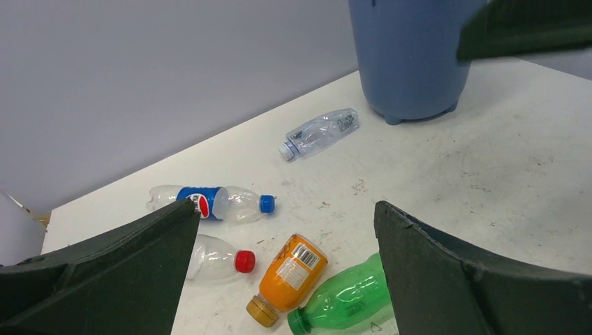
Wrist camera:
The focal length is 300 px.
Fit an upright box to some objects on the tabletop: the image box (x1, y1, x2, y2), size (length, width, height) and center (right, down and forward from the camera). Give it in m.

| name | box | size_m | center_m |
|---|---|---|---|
| orange bottle | [246, 234, 328, 327] | [0.112, 0.050, 0.068] | [-0.009, 0.157, 0.391] |

